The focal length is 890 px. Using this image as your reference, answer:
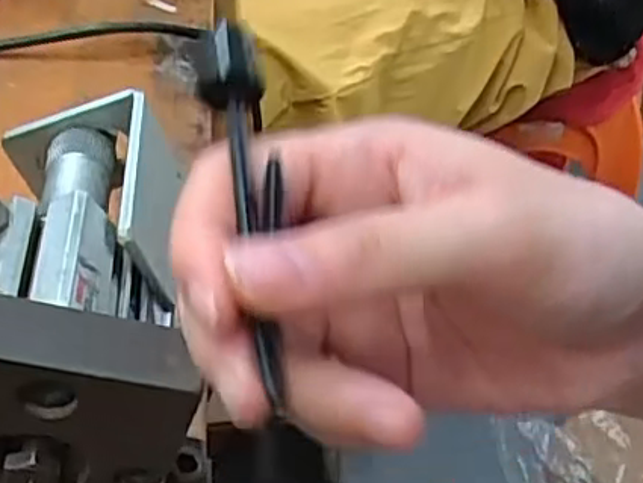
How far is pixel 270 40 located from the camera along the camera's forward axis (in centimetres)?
68.9

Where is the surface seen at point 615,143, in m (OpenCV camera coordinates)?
(0.339, -0.111, 1.072)

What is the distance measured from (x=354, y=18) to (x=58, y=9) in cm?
26.6

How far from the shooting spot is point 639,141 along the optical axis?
3.590ft

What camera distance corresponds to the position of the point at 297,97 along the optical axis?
2.332 ft

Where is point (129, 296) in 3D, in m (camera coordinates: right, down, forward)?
(-0.057, 0.016, 0.256)

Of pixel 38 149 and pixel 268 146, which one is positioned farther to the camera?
pixel 38 149

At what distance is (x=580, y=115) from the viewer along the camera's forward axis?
0.99 meters

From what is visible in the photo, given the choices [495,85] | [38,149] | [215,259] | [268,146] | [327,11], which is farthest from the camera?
[495,85]

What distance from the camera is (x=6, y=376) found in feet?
0.64

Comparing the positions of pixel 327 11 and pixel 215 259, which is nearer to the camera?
pixel 215 259

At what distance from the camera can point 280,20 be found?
700 millimetres

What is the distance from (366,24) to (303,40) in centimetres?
6.0

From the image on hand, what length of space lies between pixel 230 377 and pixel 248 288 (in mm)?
19

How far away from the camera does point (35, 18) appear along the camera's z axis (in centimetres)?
53.5

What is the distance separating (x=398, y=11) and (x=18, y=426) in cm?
60.9

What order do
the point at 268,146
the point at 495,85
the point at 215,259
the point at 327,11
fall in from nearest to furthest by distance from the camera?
1. the point at 215,259
2. the point at 268,146
3. the point at 327,11
4. the point at 495,85

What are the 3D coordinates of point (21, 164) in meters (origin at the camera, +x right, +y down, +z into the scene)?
(-0.110, -0.028, 0.320)

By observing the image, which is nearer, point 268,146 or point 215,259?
point 215,259

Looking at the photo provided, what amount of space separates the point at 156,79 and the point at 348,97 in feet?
0.85

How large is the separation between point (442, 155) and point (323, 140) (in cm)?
2.7

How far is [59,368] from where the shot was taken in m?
0.20

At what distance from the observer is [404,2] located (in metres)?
0.76
